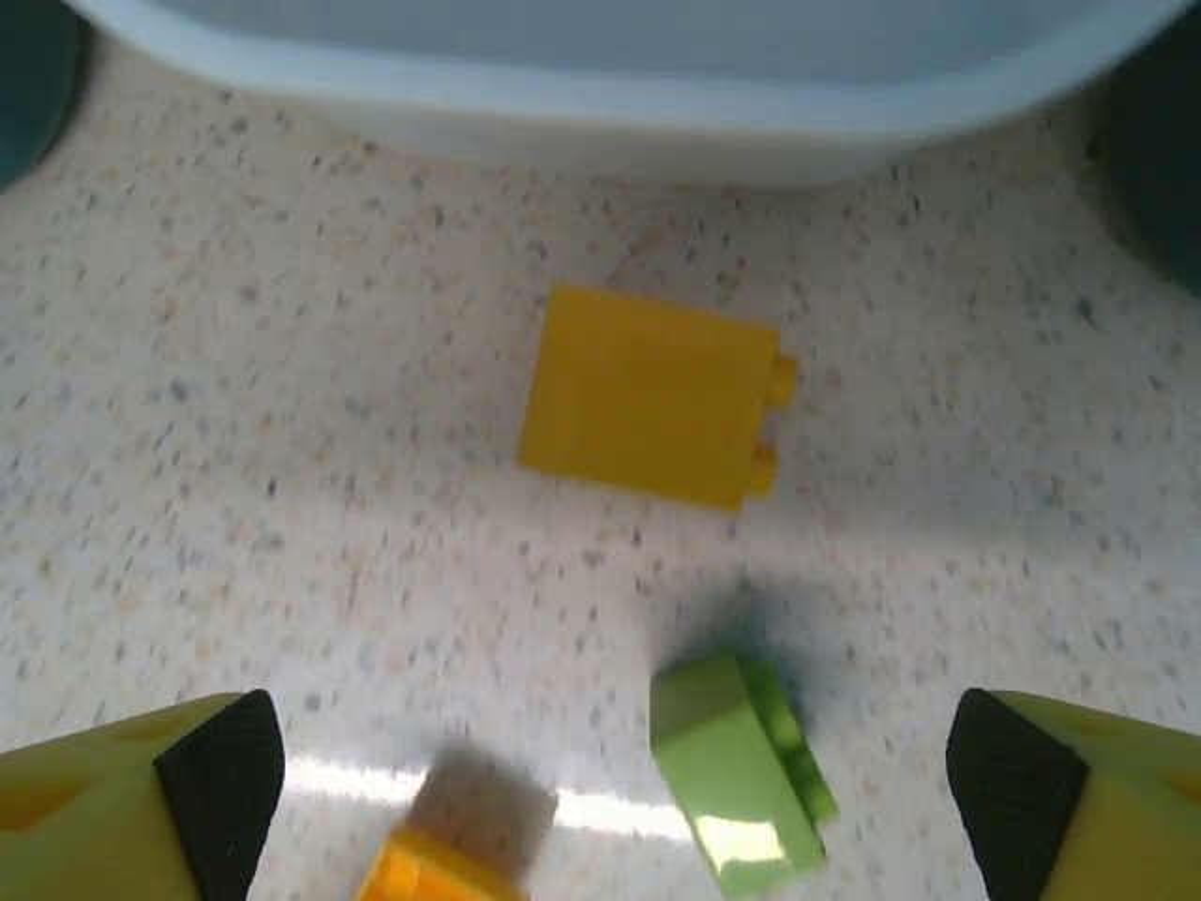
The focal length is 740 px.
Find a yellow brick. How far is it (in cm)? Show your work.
Position in the image: (648, 398)
Edge pixels: (534, 372), (762, 421)
Apparent span = sqrt((762 - 534)^2 + (421 - 372)^2) = 233 px
True span ≈ 3.8 cm
Depth = focal length * true span / apparent span = 740 * 3.8 / 233 = 12.1 cm
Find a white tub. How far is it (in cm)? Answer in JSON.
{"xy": [563, 76], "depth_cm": 8.5}
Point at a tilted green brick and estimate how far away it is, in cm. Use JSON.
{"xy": [742, 779], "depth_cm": 12.4}
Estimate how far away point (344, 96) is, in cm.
8.8
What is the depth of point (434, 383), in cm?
15.5
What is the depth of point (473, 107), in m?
0.087
